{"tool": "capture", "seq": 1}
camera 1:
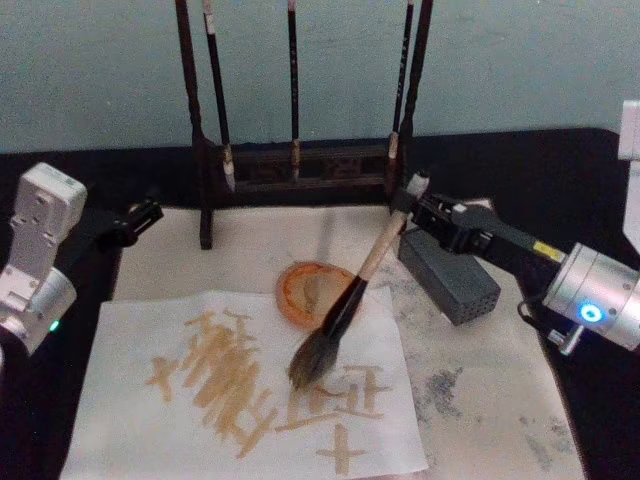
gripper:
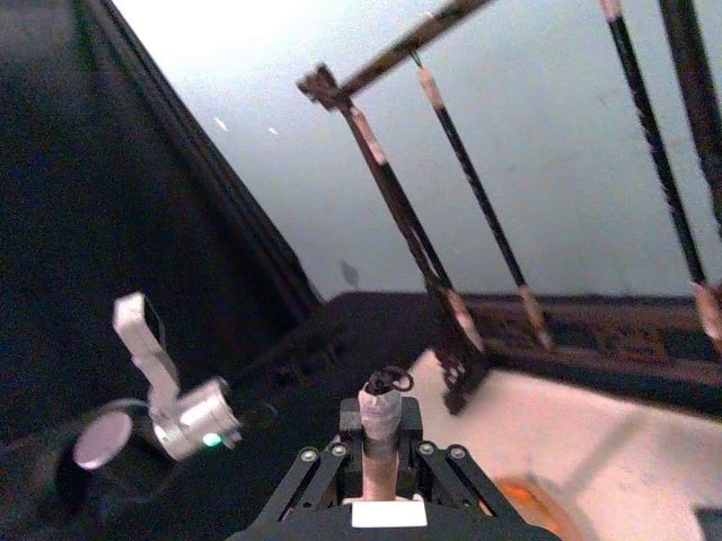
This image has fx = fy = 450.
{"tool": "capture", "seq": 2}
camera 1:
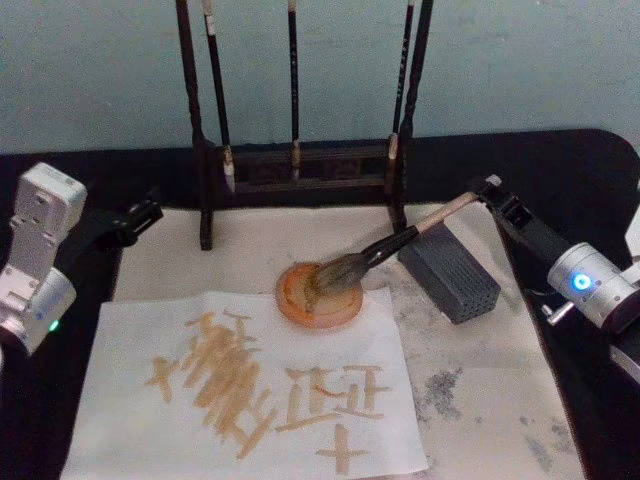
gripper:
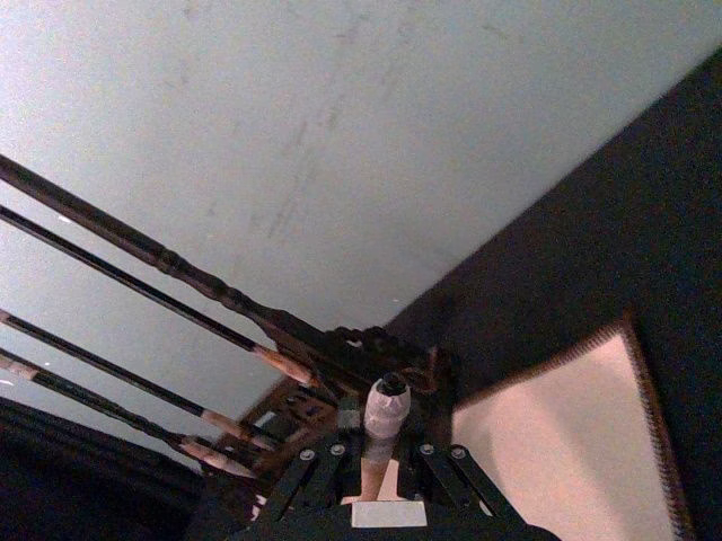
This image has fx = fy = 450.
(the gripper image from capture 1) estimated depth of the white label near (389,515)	9.2 centimetres
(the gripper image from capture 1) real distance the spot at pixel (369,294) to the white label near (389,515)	83.1 centimetres
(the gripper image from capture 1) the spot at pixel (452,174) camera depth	57.9 centimetres
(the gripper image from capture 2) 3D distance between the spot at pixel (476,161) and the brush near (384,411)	25.0 centimetres
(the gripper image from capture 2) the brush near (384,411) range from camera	14.4 centimetres
